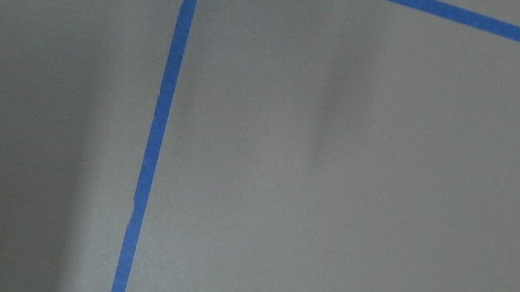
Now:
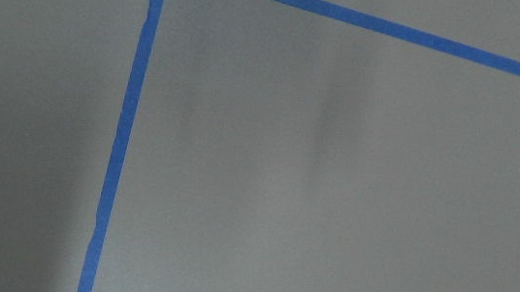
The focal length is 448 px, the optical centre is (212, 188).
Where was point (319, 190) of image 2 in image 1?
[356, 174]
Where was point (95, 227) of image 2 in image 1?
[133, 210]
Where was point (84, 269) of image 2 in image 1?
[123, 251]
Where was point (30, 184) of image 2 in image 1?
[69, 168]
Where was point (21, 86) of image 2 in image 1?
[59, 69]
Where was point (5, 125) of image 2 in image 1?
[43, 109]
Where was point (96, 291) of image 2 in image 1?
[134, 273]
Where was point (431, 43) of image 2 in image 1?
[475, 23]
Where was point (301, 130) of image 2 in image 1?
[339, 113]
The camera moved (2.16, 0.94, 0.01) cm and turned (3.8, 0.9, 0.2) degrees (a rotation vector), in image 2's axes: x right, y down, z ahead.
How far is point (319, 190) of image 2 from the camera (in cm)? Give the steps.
Match in image 1: (356, 174)
Lens distortion: small
Without the rotation = (356, 174) rotated by (-3.8, -0.9, -0.2) degrees = (348, 203)
Shift in x = 348 - 319 = 29 px
Pixels from centre = 348 - 212 = 136 px
Depth = (focal length * move right - pixels from centre * move ahead) / shift = (448 * 2.16 - 136 * 0.01) / 29 = (967.68 - 1.36) / 29 = 966.32 / 29 = 33.3 cm
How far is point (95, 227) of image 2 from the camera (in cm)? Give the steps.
Match in image 1: (133, 210)
Lens distortion: small
Without the rotation = (133, 210) rotated by (-3.8, -0.9, -0.2) degrees = (125, 240)
Shift in x = 125 - 95 = 30 px
Pixels from centre = 125 - 212 = -87 px
Depth = (focal length * move right - pixels from centre * move ahead) / shift = (448 * 2.16 - (-87) * 0.01) / 30 = (967.68 - (-0.87)) / 30 = 968.55 / 30 = 32.3 cm
